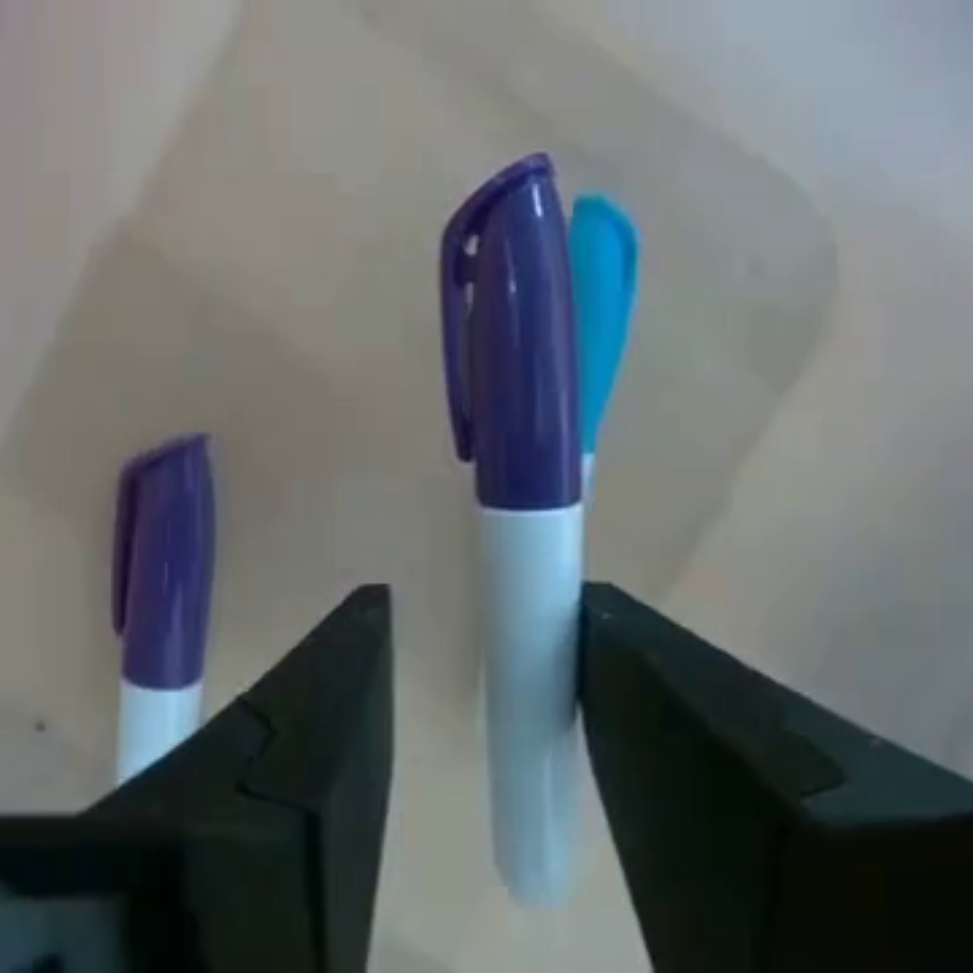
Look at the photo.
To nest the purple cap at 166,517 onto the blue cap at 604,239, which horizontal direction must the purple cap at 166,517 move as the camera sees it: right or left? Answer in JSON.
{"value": "right"}
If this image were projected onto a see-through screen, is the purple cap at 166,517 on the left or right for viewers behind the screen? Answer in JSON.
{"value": "right"}
